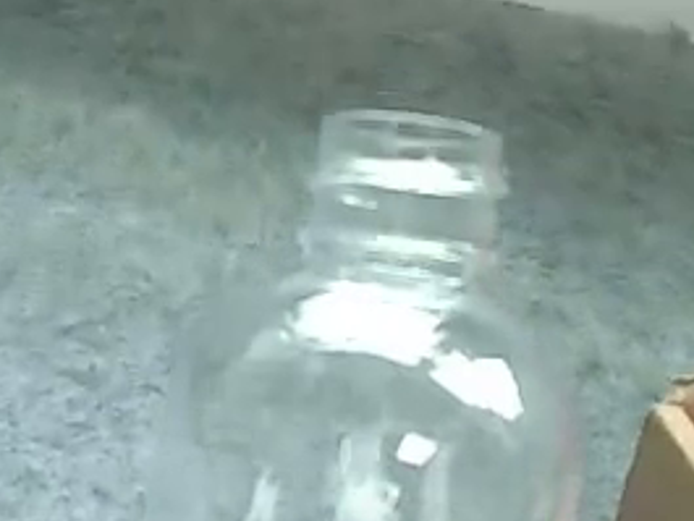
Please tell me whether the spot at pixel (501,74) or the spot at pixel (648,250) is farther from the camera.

The spot at pixel (501,74)

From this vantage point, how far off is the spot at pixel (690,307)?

About 304 mm

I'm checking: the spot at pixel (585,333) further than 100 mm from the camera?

Yes

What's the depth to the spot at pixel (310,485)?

About 120 mm

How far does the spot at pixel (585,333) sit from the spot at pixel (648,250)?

About 42 mm

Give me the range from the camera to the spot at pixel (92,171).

About 331 mm

